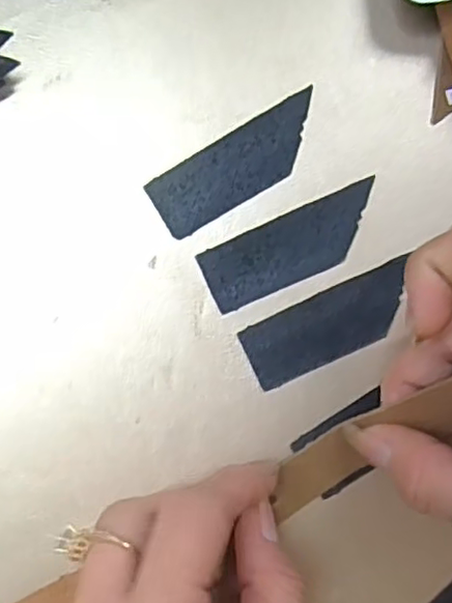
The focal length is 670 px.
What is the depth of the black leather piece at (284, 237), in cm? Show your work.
Endpoints: (197, 264), (371, 186)
True size ≈ 6.5 cm
Apparent size = √((371 − 197)² + (264 − 186)²) = 191 px
Distance = focal length × true size ÷ apparent size = 670 × 6.5 ÷ 191 = 22.8 cm
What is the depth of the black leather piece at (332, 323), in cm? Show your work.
Endpoints: (249, 362), (401, 291)
True size ≈ 5.7 cm
Apparent size = √((401 − 249)² + (362 − 291)²) = 168 px
Distance = focal length × true size ÷ apparent size = 670 × 5.7 ÷ 168 = 22.7 cm
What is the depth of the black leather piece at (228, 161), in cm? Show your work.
Endpoints: (145, 192), (312, 93)
True size ≈ 6.6 cm
Apparent size = √((312 − 145)² + (192 − 93)²) = 194 px
Distance = focal length × true size ÷ apparent size = 670 × 6.6 ÷ 194 = 22.8 cm
